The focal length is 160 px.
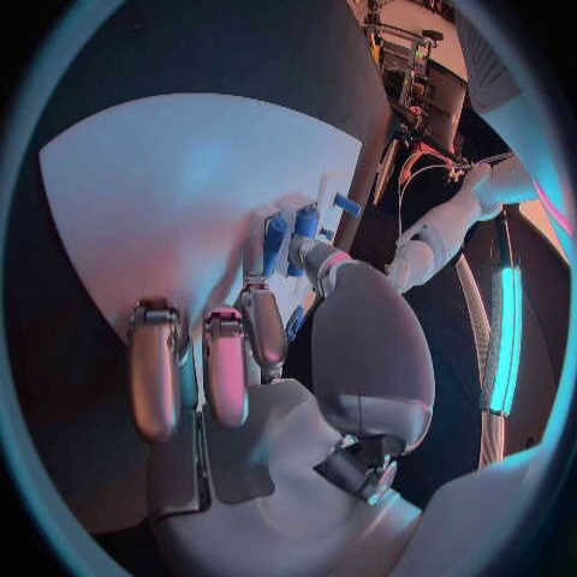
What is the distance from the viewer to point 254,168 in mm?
101

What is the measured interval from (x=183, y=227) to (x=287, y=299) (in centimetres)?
21.4

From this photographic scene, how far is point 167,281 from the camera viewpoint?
84 mm

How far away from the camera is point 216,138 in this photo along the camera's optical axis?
7.0 cm

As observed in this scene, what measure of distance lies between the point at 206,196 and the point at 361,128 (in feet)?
0.979

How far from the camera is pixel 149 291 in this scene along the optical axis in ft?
0.247

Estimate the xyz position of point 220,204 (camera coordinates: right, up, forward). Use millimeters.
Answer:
(-41, 43, 94)

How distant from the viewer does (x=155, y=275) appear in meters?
0.076

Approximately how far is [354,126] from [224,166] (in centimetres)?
23.5

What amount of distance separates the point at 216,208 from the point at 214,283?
0.048 m

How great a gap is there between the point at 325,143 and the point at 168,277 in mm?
187

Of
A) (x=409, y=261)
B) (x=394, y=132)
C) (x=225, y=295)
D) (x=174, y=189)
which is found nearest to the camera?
(x=174, y=189)

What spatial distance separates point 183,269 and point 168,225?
0.027m

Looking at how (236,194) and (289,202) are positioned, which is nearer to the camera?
(236,194)

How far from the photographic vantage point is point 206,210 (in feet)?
0.285

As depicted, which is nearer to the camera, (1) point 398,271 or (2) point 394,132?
(1) point 398,271

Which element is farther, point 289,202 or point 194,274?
point 289,202

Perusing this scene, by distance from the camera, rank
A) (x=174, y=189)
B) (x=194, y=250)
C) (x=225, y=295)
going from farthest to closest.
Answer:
(x=225, y=295) → (x=194, y=250) → (x=174, y=189)

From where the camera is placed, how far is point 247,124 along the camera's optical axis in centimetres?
7.8

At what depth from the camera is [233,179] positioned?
0.092 meters

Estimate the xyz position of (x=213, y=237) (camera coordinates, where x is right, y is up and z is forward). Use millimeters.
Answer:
(-47, 27, 100)

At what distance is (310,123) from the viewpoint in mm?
120

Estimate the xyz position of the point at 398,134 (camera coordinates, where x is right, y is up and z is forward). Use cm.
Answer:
(44.5, 47.9, 42.2)
